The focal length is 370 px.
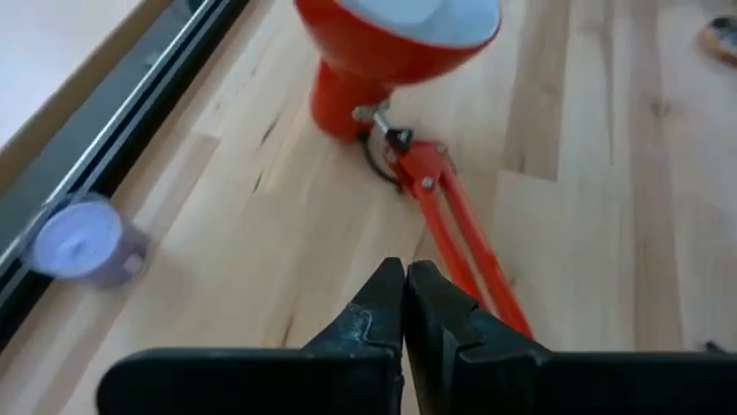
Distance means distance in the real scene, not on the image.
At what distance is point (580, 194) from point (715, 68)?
208mm

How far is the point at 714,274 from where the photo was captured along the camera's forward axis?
0.251m

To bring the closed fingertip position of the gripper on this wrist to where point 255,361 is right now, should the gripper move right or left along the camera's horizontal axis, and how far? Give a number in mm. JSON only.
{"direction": "left", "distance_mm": 21}

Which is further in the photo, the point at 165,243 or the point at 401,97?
the point at 401,97

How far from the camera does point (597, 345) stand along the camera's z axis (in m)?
0.230

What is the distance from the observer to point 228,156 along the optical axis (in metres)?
0.290

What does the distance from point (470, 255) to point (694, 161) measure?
0.206m

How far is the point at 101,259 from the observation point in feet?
0.714

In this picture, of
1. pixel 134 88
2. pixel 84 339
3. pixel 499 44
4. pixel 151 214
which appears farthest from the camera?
pixel 499 44

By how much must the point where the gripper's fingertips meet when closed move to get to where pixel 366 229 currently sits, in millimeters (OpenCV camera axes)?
(-13, -6, 154)

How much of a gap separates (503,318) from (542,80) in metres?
0.227

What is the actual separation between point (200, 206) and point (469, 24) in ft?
0.700

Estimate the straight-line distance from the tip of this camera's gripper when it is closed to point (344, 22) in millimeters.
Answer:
124

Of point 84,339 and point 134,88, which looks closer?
point 84,339

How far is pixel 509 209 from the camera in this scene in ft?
0.893

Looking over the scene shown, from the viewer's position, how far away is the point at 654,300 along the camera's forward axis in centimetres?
24.3

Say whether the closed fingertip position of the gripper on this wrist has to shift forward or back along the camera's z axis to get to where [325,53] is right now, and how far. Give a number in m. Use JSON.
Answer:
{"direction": "forward", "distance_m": 0.091}

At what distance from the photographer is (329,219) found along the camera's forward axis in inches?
10.50

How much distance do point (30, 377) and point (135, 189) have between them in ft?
0.427

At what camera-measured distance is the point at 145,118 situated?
11.39 inches

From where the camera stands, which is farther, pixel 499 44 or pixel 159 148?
pixel 499 44

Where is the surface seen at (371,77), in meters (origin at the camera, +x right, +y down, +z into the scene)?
(0.000, -0.072, 0.200)

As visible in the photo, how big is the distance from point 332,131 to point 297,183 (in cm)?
4.9

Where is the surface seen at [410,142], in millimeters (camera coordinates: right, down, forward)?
(26, -46, 249)

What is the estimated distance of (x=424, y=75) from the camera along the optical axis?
0.630 ft

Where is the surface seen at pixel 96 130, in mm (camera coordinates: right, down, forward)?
(-224, -65, 300)

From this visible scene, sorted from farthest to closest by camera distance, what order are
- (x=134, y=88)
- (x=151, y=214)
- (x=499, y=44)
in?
(x=499, y=44)
(x=134, y=88)
(x=151, y=214)
